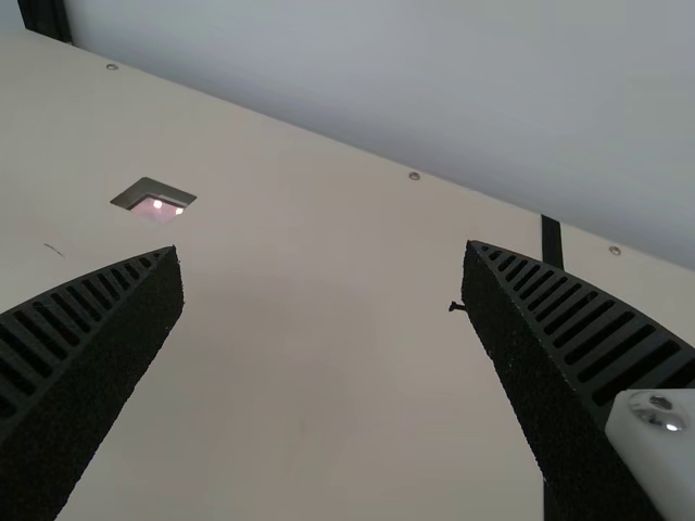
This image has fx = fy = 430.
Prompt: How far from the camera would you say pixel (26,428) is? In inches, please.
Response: 2.5 inches

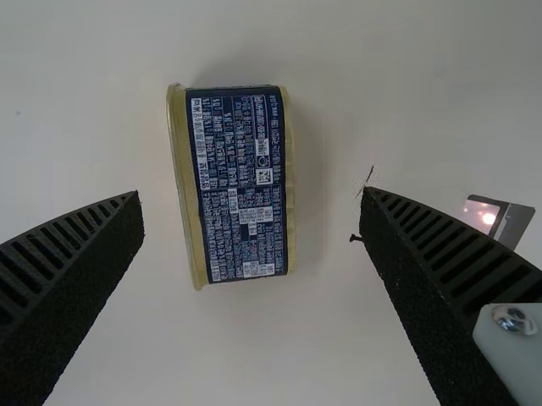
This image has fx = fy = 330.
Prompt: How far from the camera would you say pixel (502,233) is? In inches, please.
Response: 9.0 inches

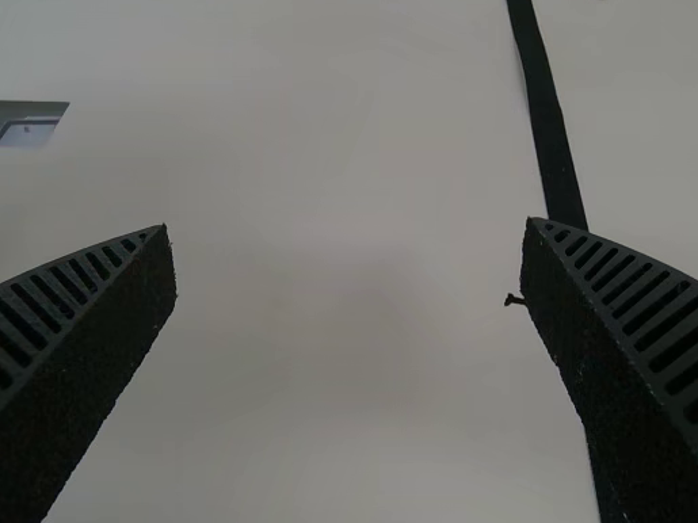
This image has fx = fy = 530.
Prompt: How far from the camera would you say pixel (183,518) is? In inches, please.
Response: 9.9 inches

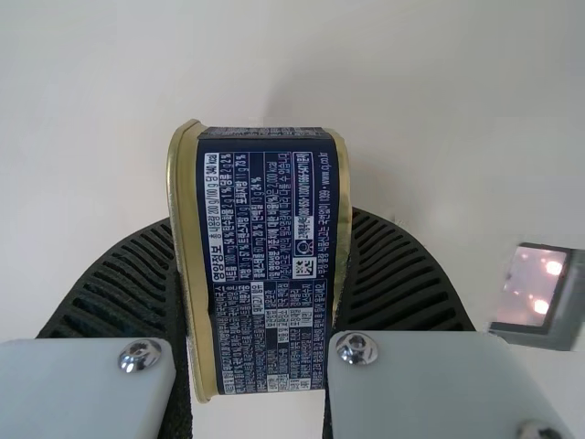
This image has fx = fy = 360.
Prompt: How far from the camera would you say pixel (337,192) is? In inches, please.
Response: 3.6 inches

